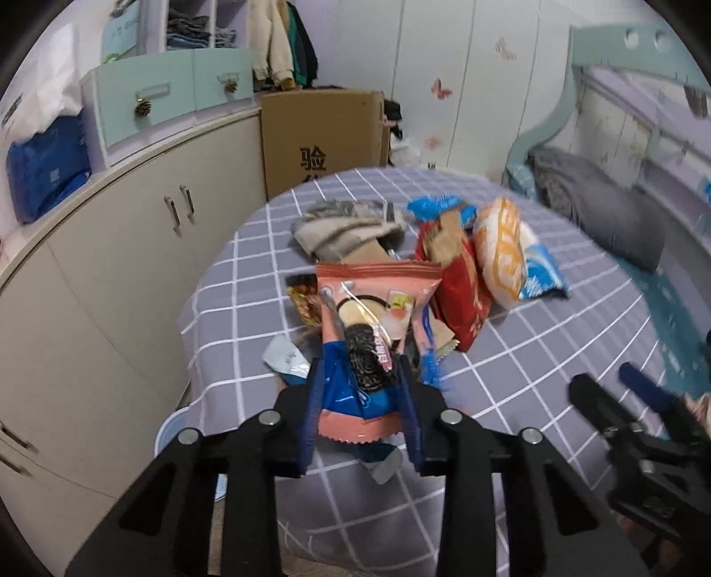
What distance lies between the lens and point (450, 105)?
1.25 m

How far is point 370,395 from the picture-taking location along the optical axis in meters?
0.12

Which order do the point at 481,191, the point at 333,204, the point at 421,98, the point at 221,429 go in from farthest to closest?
the point at 421,98 → the point at 481,191 → the point at 333,204 → the point at 221,429

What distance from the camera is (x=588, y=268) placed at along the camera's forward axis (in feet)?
0.93

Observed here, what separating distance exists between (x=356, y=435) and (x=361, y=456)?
0.095 ft

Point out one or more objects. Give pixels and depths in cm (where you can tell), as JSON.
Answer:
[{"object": "grey checked cloth", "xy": [533, 355], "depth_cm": 18.3}, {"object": "light blue bin", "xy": [171, 433]}, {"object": "cardboard box", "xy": [320, 133], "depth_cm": 88.3}, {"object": "red bag", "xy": [461, 302], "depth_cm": 17.0}]

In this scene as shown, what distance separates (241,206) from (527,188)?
144.3cm

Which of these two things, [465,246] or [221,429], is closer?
[221,429]

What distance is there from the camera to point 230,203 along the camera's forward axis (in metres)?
0.87

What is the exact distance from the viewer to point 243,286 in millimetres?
222

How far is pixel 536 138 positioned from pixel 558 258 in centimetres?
153.9

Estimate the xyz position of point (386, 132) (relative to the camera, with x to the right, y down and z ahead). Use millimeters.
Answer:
(147, -823, 1190)

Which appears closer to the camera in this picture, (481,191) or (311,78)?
(481,191)

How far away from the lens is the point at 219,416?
0.475ft

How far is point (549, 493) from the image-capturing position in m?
0.04

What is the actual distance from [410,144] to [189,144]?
115.0 centimetres

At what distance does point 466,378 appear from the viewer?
0.17m

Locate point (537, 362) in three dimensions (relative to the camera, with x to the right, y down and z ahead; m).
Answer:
(0.143, 0.053, 0.178)
